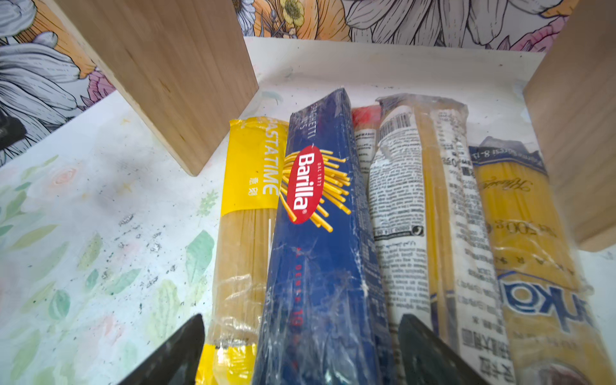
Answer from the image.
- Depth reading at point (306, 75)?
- About 0.375 meters.
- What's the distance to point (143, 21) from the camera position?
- About 0.197 meters.
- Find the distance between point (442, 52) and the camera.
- About 0.341 meters.
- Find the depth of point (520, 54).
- About 0.304 meters.
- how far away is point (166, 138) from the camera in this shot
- About 0.237 meters.
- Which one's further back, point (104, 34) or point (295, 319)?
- Point (104, 34).
